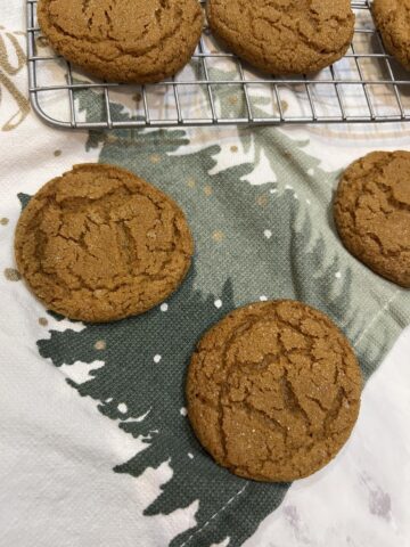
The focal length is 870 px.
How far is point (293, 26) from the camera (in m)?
0.392
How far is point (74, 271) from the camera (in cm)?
34.6
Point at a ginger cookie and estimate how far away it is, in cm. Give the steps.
Position in the image: (275, 391)
Opposite edges: (256, 480), (293, 302)
Size in pixels = sqrt((293 - 256)**2 + (480 - 302)**2) = 182 px
True size ~ 7.3 cm
Depth = focal length * true size / size in pixels = 870 * 7.3 / 182 = 34.9 cm
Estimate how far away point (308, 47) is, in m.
0.393
